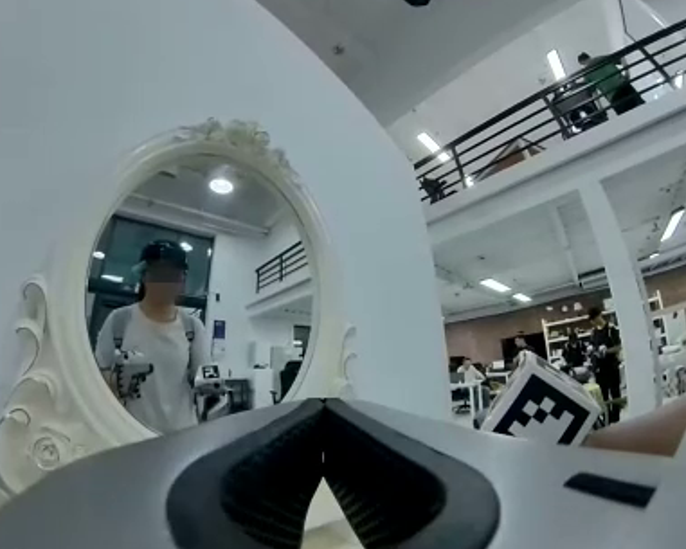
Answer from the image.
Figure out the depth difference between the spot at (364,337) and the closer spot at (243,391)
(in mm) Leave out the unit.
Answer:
223
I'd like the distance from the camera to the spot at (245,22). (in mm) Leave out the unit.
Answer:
622
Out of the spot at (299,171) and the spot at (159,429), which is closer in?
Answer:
spot at (159,429)
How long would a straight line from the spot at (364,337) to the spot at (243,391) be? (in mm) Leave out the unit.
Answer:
327
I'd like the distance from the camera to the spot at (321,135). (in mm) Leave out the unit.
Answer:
741
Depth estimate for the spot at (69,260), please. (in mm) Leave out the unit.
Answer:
280
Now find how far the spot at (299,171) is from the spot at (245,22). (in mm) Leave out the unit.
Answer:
571
